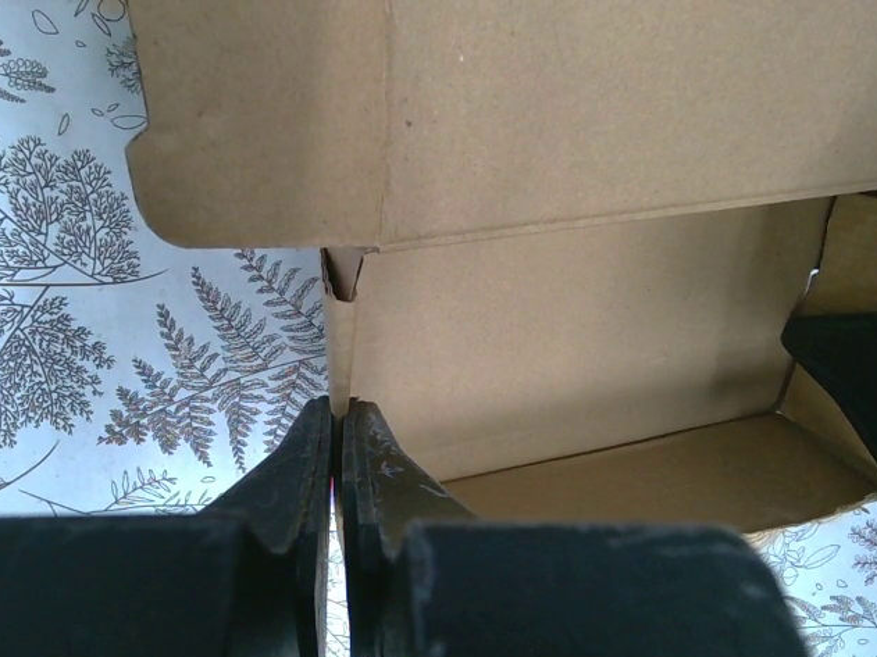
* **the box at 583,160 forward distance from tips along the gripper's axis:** 1 centimetre
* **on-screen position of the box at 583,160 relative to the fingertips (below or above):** above
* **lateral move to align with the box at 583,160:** 4 centimetres right
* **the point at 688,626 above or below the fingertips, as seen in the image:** below
